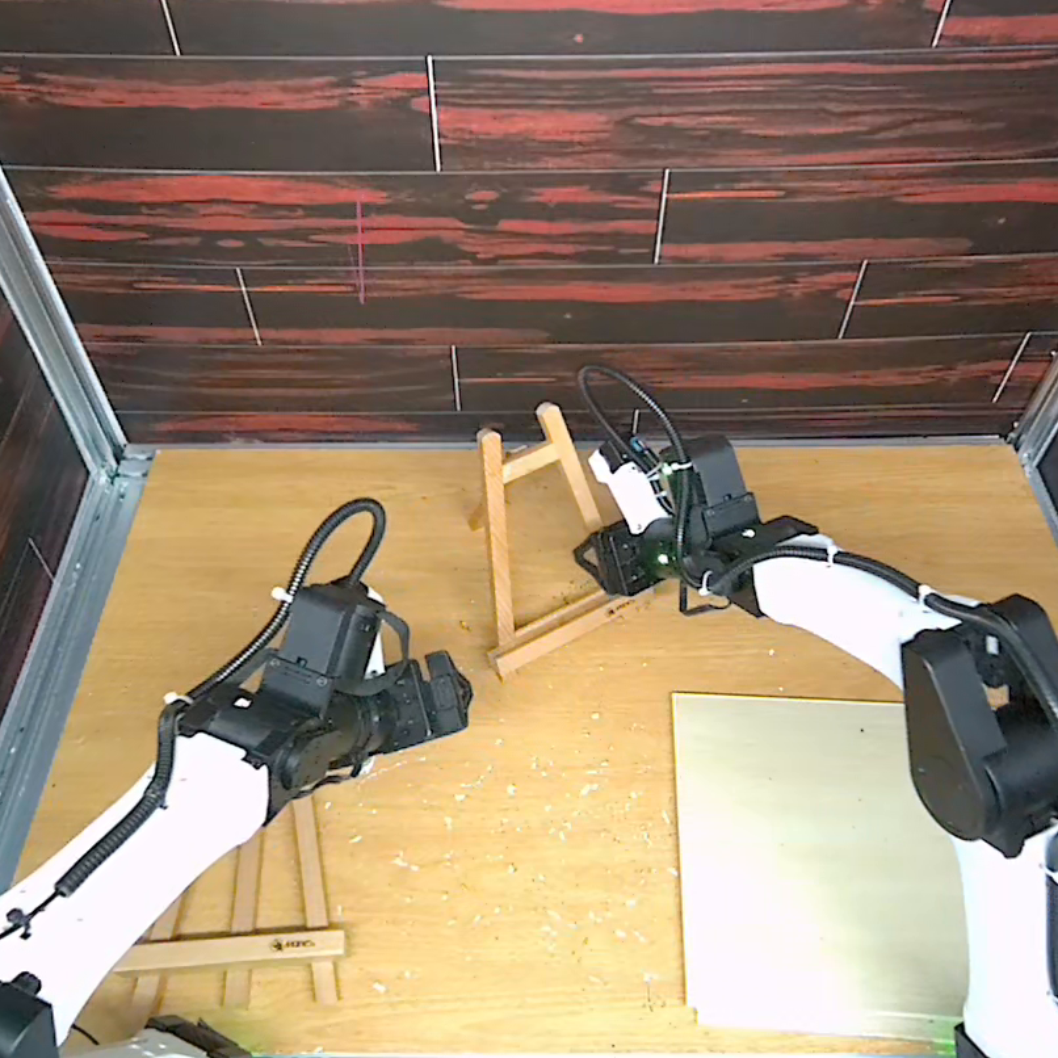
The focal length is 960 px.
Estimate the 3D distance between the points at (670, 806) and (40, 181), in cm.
87.5
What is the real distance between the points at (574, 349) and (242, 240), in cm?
37.7
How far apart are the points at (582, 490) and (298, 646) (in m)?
0.394
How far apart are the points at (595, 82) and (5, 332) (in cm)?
67.5
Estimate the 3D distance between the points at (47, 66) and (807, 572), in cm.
80.9
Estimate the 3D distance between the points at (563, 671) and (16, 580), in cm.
60.7
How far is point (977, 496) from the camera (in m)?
1.176
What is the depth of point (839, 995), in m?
0.823
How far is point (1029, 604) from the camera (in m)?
0.583
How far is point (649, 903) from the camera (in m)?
0.863
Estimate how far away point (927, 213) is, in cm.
98.0
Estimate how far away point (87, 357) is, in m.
1.144
